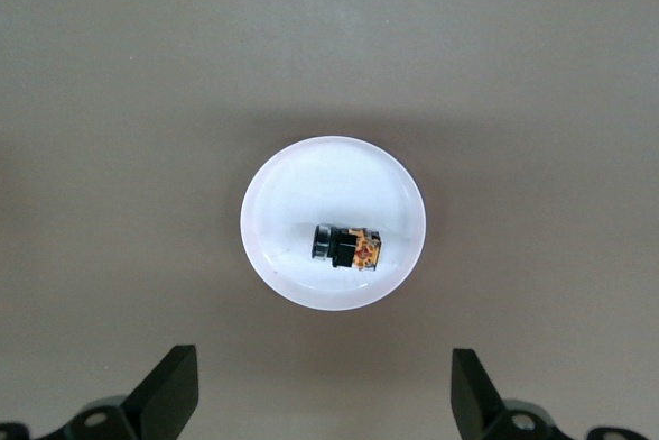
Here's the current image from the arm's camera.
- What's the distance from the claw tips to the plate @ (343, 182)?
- approx. 11.3 inches
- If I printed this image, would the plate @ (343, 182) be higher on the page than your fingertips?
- yes
